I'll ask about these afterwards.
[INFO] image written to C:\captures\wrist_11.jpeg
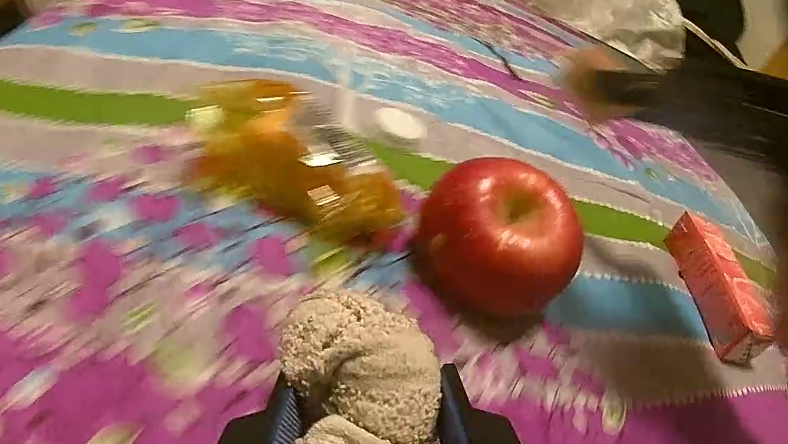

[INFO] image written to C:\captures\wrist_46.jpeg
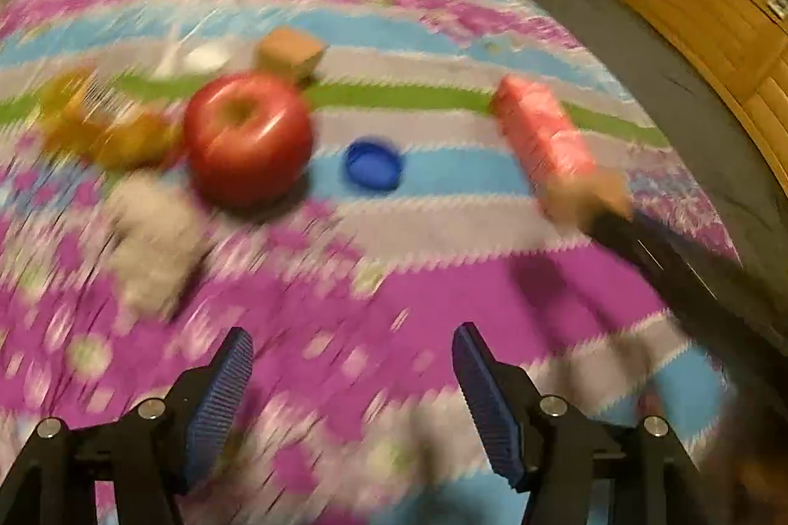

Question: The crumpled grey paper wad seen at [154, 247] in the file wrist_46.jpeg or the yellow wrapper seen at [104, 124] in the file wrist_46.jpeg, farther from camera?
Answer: the yellow wrapper

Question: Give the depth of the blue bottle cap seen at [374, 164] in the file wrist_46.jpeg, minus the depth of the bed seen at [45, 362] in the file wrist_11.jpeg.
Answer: 11.3 cm

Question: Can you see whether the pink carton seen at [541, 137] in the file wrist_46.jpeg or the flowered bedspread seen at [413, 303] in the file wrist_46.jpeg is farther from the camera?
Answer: the pink carton

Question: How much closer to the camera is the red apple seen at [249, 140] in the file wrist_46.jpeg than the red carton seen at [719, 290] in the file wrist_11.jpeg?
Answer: 8.2 cm

